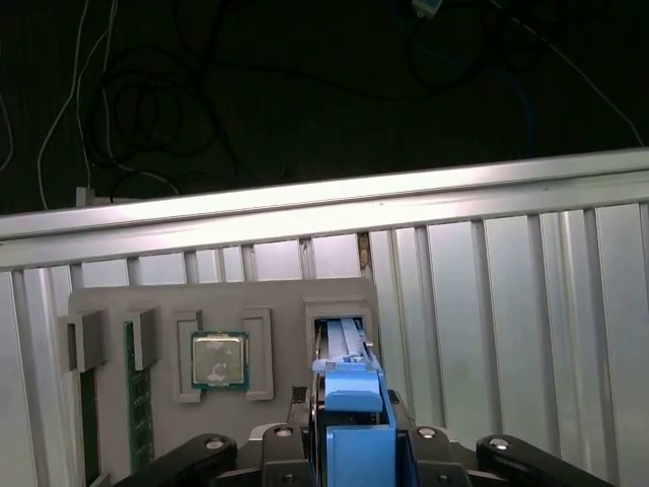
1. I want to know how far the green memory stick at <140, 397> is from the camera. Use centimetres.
25.7 centimetres.
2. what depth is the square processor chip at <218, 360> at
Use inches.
10.2 inches.
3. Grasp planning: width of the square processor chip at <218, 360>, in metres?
0.036 metres.
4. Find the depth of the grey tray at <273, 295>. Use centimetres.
27.0 centimetres.
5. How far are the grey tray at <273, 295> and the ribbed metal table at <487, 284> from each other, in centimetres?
14.9 centimetres.
